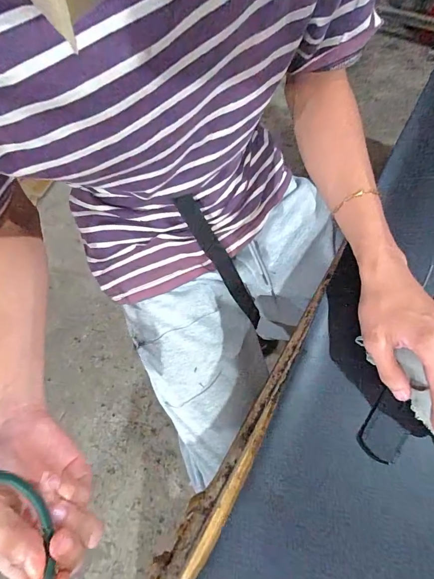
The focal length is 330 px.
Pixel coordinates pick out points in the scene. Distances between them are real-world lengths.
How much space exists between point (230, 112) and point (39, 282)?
0.862ft

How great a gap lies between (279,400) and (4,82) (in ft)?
1.029

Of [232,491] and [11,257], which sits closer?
[232,491]

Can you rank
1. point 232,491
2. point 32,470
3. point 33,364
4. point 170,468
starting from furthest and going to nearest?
point 170,468
point 33,364
point 232,491
point 32,470

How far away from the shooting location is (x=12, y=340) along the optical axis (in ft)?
1.015

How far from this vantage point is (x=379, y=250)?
0.327m

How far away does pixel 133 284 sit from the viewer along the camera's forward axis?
420 mm

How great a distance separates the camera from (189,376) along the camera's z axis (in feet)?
1.316

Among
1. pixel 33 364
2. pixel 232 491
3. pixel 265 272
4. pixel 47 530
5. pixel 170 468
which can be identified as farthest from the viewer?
pixel 170 468

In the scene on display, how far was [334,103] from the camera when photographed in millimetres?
354

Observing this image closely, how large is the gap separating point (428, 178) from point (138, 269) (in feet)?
1.363

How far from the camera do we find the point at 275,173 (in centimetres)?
48.7

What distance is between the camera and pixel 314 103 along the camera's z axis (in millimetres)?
368

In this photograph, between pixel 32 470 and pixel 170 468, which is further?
pixel 170 468

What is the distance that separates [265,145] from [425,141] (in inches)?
9.24

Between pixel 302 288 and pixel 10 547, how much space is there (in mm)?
425

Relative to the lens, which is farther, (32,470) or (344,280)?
(344,280)

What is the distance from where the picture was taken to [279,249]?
0.485 metres

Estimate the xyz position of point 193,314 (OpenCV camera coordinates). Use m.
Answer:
(-0.030, 0.032, 0.422)

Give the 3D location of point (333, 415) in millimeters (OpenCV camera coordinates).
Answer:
(107, 116, 303)

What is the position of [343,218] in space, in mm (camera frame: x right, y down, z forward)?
(137, -76, 357)

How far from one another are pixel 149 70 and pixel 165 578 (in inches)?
16.17

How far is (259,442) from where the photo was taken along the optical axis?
0.967ft
